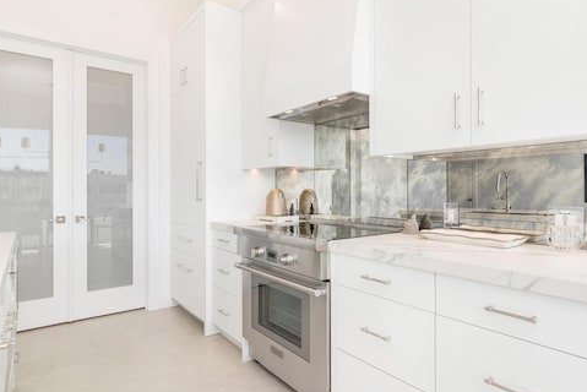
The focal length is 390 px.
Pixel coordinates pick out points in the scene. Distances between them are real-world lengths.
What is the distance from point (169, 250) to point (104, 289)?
64 centimetres

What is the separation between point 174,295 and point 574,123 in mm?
3446

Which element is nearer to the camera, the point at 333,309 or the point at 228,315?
the point at 333,309

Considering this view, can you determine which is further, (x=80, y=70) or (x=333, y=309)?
(x=80, y=70)

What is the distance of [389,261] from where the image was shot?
4.88 ft

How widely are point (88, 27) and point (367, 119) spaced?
8.63 feet

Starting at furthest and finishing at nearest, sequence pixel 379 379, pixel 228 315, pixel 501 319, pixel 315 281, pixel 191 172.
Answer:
pixel 191 172, pixel 228 315, pixel 315 281, pixel 379 379, pixel 501 319

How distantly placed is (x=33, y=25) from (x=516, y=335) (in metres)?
3.94

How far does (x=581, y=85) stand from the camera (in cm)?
117

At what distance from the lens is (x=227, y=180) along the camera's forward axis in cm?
315

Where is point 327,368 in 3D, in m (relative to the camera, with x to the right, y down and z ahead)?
(0.17, 0.81, 1.83)

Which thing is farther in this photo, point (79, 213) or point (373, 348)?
point (79, 213)

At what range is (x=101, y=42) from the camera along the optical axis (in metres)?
3.55

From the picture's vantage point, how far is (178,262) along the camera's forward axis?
11.9ft

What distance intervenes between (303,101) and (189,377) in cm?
180

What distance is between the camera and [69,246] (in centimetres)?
355

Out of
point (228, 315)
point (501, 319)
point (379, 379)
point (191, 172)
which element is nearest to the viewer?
point (501, 319)

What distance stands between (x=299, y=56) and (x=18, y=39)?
2.49 m

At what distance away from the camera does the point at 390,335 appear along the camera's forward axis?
1496 mm

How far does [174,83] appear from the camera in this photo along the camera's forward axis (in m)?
3.72

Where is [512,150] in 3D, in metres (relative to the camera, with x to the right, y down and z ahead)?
(1.00, -0.21, 1.69)

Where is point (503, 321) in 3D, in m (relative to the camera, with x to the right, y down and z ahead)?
(0.63, 0.38, 1.12)

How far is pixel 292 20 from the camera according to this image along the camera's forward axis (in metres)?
2.44
